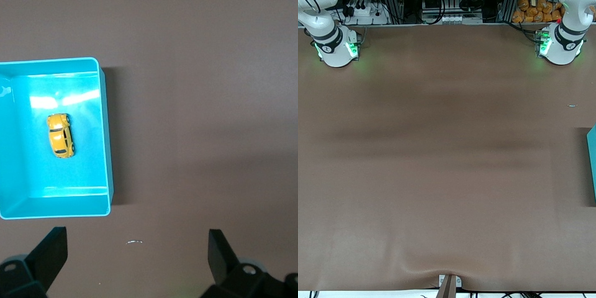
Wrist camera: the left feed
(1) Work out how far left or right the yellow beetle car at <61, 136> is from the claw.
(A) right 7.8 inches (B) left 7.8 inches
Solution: (B) left 7.8 inches
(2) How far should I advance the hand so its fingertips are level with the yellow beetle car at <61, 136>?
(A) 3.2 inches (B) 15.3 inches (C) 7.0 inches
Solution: (B) 15.3 inches
